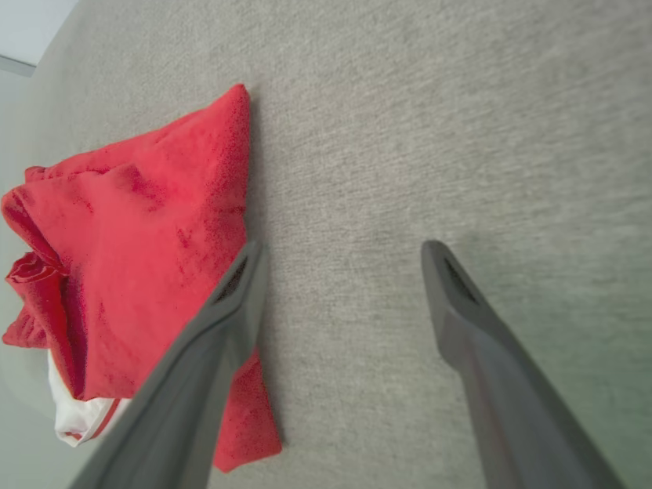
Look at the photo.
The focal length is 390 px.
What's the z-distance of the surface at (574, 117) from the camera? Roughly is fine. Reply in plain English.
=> Roughly 9cm from the viewpoint.
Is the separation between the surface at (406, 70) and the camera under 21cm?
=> yes
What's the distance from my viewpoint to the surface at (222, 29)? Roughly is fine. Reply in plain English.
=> Roughly 19cm from the viewpoint.
